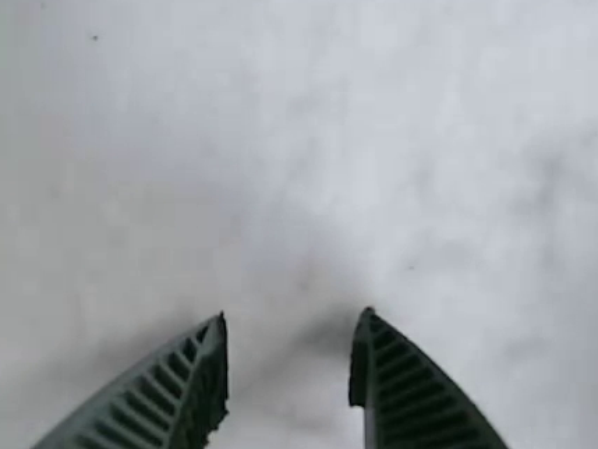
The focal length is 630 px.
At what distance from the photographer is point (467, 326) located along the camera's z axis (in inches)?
5.04

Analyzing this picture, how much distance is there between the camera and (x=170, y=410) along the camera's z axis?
0.10 m

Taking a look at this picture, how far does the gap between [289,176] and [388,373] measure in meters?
0.04

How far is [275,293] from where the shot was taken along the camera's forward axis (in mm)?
129

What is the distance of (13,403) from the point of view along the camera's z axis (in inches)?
5.16

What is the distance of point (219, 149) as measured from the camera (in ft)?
0.42

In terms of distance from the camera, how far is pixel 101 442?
3.41 inches

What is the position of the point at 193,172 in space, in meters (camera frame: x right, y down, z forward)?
(-0.022, -0.011, 0.128)

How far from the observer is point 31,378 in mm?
131

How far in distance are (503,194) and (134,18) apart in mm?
82

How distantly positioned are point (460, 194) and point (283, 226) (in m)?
0.04

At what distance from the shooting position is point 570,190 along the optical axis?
127mm

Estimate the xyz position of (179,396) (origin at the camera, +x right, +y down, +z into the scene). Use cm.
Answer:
(-2.0, 2.8, 10.2)

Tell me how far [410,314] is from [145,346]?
55 millimetres

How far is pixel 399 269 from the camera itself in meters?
0.13

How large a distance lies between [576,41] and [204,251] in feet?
0.28

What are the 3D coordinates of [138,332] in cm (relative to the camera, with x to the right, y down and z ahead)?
(-3.3, 2.3, 13.0)
